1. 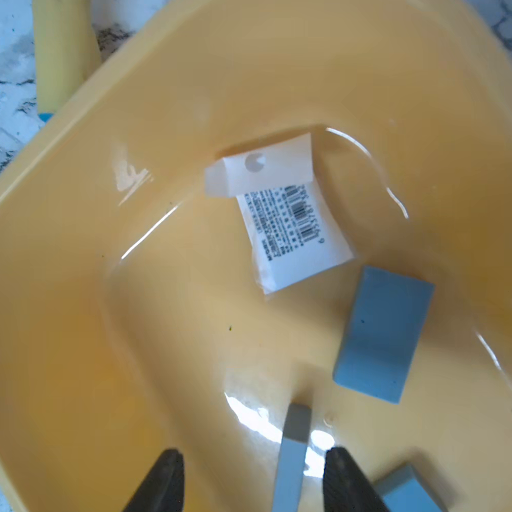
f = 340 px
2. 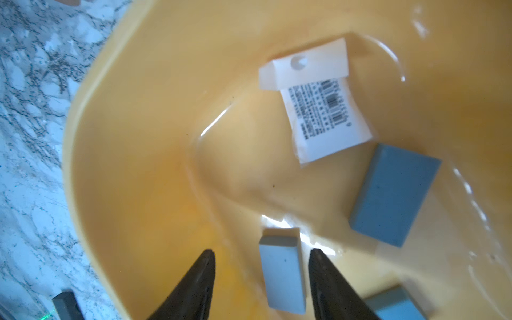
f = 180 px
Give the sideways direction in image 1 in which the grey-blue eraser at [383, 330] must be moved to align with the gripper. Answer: Left.
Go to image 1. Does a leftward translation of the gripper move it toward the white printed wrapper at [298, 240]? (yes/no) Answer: No.
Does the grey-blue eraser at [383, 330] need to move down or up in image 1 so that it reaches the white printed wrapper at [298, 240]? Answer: Up.
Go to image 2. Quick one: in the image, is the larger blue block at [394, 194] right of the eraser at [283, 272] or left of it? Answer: Right.
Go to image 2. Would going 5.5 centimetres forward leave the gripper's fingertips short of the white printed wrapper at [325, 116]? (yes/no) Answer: No.
